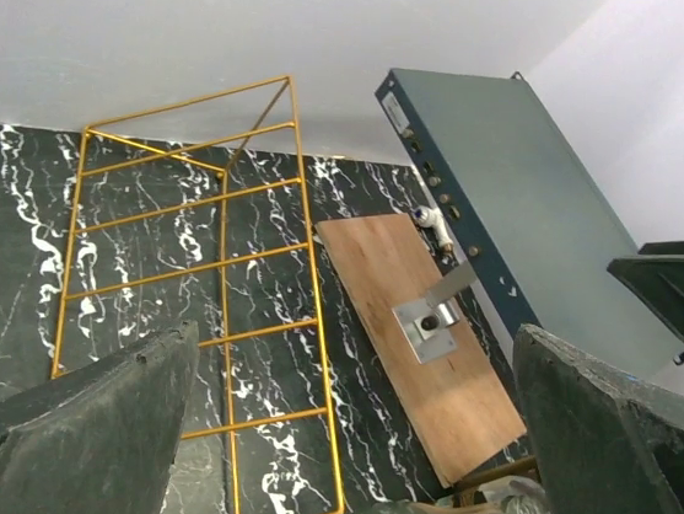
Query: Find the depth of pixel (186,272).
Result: Approx. 68.3 cm
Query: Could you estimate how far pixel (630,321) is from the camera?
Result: Approx. 60.5 cm
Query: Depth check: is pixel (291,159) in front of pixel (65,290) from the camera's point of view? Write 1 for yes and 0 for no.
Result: 0
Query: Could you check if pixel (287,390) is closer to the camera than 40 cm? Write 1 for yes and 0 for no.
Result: 0
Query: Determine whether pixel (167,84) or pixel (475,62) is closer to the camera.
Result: Pixel (167,84)
